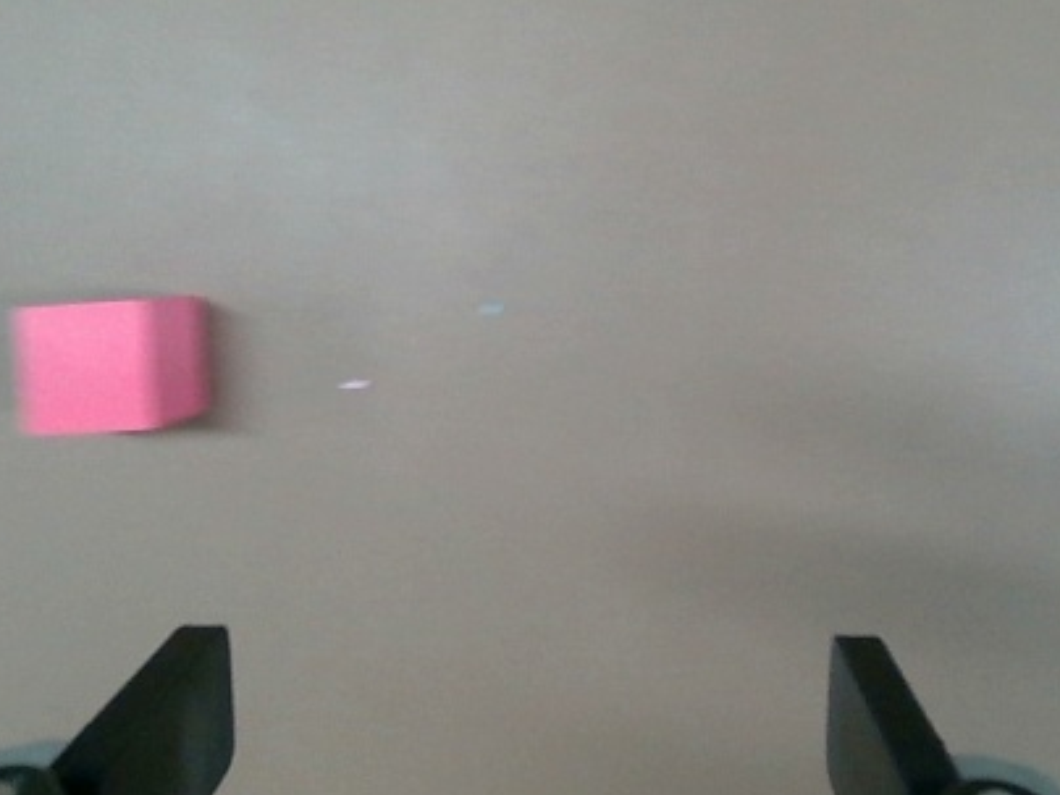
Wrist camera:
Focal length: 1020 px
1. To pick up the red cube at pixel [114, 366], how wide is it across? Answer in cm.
Around 6.1 cm across.
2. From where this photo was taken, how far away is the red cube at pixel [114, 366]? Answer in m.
0.458 m.
